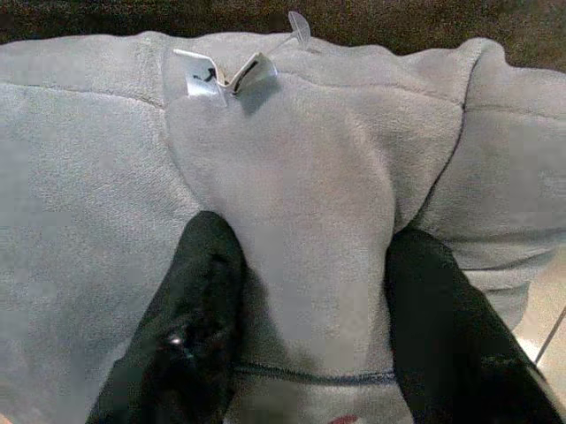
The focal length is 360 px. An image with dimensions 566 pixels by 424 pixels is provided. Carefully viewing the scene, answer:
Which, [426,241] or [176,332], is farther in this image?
[426,241]

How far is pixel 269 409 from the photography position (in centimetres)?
8.7

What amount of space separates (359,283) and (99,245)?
0.236 feet

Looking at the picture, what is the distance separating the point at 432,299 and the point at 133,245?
0.257 ft

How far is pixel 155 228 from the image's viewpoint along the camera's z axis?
10.1 cm

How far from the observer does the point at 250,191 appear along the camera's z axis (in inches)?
3.47

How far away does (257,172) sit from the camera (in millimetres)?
87

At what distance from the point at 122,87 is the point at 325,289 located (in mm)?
76

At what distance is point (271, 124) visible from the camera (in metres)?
0.085

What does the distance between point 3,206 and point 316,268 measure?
0.088 m

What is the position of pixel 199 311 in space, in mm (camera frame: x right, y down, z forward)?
(-15, 18, 63)

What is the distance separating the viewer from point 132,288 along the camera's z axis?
0.330ft

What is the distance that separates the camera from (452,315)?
6.8 centimetres

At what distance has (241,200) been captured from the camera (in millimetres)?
89

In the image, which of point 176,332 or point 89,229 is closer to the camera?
point 176,332

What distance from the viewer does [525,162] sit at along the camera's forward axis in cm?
8.3

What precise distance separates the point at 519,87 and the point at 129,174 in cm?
10.1

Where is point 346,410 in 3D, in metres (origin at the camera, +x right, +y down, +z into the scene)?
(0.015, 0.050, 0.087)

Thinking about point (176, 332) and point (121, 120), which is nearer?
point (176, 332)

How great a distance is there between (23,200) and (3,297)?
29mm

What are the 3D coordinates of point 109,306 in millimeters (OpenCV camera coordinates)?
(-49, 28, 101)
